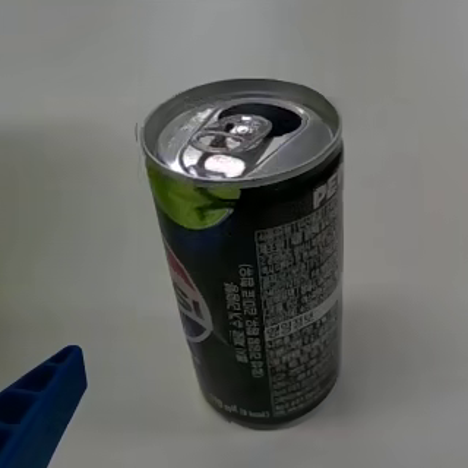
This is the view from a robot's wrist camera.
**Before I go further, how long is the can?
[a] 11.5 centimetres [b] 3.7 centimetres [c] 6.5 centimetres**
a

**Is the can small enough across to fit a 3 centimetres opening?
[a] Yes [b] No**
b

